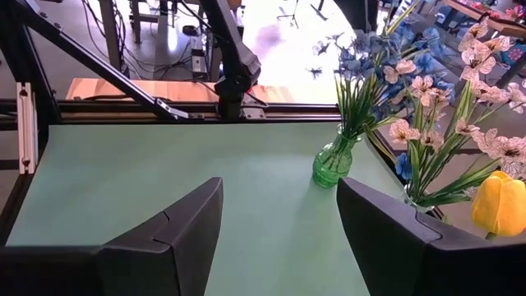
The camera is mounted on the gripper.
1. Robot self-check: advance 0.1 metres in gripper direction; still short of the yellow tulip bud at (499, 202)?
no
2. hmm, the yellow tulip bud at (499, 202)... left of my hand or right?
right
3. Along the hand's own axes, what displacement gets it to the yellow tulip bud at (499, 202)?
right: 0.153 metres, down: 0.045 metres and forward: 0.062 metres
